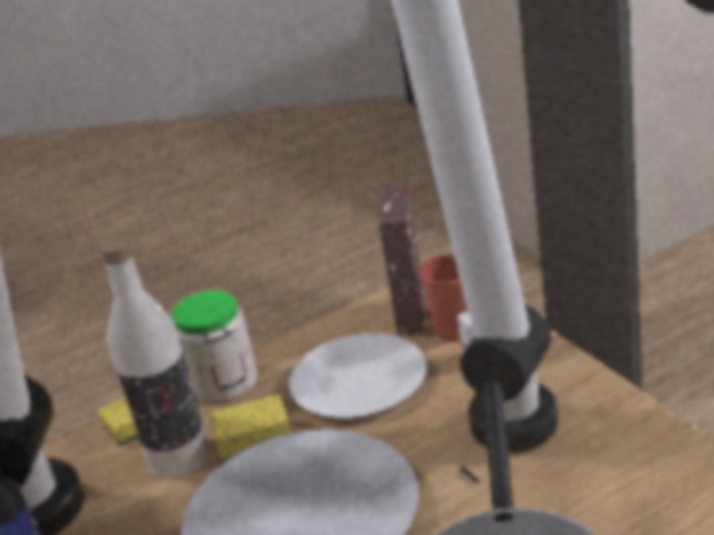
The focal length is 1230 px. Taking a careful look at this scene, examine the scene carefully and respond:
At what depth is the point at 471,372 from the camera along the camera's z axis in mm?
1392

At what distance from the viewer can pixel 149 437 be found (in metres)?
1.465

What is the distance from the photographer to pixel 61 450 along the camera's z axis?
61.93 inches

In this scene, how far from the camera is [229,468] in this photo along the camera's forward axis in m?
1.460

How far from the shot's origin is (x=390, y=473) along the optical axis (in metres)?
1.410
